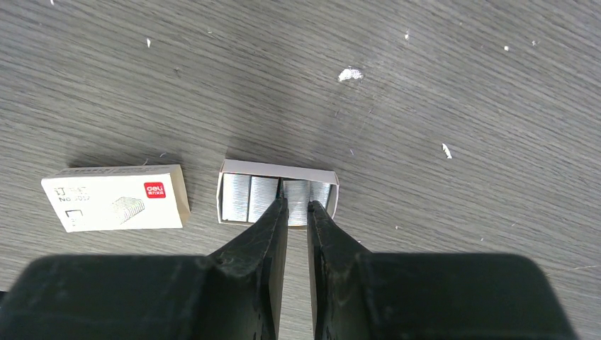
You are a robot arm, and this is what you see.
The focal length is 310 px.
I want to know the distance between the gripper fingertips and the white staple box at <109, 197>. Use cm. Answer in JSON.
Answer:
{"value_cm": 8.4}
